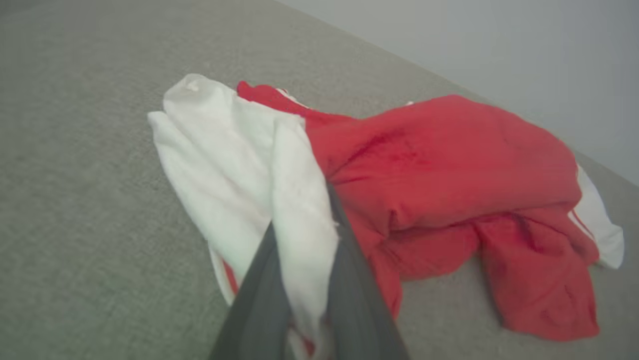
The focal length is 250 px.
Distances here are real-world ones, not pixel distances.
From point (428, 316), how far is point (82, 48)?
1.002 ft

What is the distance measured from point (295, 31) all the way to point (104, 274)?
0.321 metres

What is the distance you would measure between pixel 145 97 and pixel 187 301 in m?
0.146

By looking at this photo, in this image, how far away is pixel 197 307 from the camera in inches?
4.20

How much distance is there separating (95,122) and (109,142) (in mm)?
21

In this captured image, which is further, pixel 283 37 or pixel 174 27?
pixel 283 37

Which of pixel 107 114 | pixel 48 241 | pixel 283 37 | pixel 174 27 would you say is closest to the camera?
pixel 48 241

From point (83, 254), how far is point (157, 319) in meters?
0.047

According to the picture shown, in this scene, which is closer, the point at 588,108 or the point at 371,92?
the point at 371,92

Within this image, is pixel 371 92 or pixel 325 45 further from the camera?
pixel 325 45

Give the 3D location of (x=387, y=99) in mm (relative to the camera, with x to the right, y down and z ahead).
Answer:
(74, -76, 261)

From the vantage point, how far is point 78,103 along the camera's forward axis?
15.5cm

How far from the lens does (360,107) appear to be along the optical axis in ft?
0.767

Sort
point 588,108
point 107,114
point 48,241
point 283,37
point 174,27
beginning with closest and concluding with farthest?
point 48,241, point 107,114, point 174,27, point 283,37, point 588,108

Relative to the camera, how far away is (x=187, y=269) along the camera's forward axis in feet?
0.376

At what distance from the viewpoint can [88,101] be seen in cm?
15.8

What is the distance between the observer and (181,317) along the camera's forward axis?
0.339 feet

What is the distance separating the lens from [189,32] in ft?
0.783

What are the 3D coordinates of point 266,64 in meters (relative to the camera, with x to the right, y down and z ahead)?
(-0.051, -0.105, 0.241)

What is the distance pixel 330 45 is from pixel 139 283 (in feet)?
1.042

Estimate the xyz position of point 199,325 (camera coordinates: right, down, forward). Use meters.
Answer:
(-0.051, 0.067, 0.103)

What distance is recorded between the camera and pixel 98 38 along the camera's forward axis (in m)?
0.185

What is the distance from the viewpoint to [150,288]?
0.351 feet
